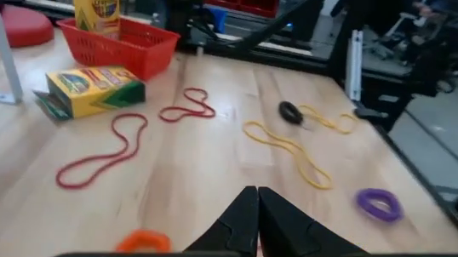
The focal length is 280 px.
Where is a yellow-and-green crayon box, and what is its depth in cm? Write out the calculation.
Pixel: (94, 90)
Edge pixels: (39, 98), (143, 84)
Size in pixels = √((143 − 39)² + (98 − 84)²) = 105 px
Real size ≈ 12.7 cm
Distance = focal length × real size ÷ size in pixels = 280 × 12.7 ÷ 105 = 33.9 cm
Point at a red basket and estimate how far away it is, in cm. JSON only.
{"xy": [141, 52], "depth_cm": 39.2}
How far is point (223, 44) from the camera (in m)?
0.59
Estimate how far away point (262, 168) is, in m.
0.32
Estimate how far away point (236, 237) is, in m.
0.07
